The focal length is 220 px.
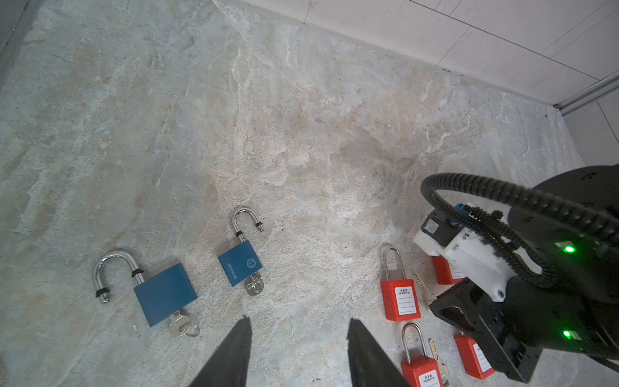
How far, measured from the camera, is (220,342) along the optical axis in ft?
0.739

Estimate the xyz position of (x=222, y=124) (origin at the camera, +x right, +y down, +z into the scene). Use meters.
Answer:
(-0.105, -0.104, 0.298)

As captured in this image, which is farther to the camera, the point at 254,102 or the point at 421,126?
the point at 421,126

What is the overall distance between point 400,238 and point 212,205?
0.889 feet

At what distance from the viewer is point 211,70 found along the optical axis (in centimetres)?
31.9

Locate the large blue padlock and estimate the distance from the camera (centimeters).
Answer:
(165, 292), 21.1 centimeters

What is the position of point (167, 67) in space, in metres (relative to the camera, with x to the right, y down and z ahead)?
(-0.182, -0.180, 0.300)

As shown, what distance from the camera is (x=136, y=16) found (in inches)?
12.19

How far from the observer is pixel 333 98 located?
37.2cm

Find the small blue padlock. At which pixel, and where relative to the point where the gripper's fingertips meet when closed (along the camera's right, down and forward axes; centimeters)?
(240,263), offset (-6.3, 0.9, 14.6)

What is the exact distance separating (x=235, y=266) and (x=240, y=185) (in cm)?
9.7

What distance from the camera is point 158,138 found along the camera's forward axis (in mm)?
268

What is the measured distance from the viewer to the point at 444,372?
283 mm

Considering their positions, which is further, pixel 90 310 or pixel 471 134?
pixel 471 134

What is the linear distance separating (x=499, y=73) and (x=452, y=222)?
570 millimetres

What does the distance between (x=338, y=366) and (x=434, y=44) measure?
61.1 cm

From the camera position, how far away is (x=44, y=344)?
18.7cm

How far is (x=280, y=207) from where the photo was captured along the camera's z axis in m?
0.287

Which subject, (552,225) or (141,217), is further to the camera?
(141,217)
